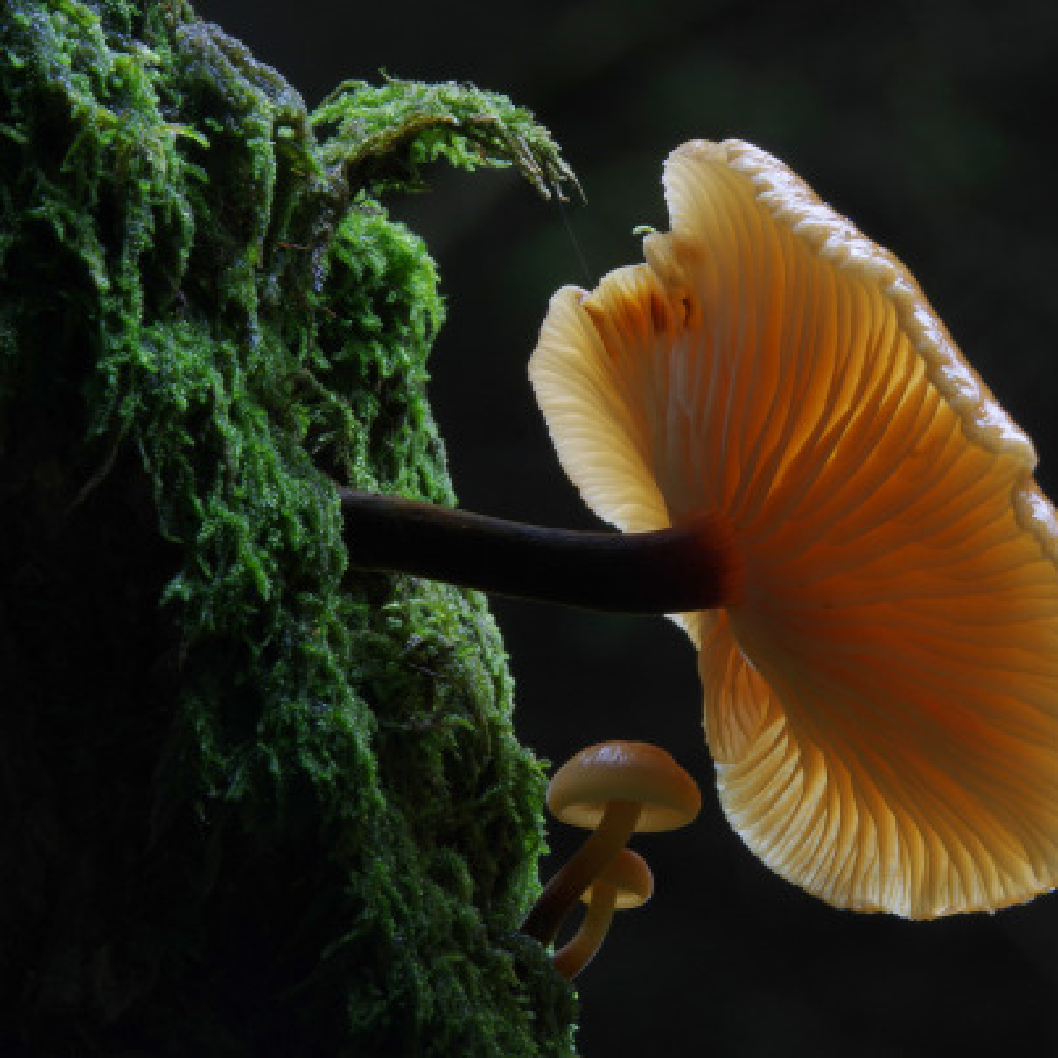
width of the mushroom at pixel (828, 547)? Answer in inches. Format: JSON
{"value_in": 2.0}

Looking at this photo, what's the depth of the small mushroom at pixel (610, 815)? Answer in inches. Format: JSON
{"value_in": 5.6}

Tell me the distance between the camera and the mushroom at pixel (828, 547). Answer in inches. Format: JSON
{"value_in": 5.3}

